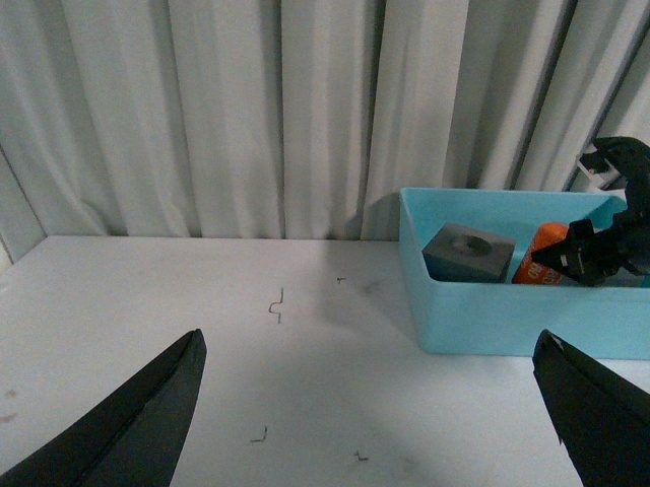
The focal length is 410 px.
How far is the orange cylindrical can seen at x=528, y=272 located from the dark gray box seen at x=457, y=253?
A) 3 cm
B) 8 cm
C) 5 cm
B

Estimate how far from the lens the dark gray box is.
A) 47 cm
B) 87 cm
A

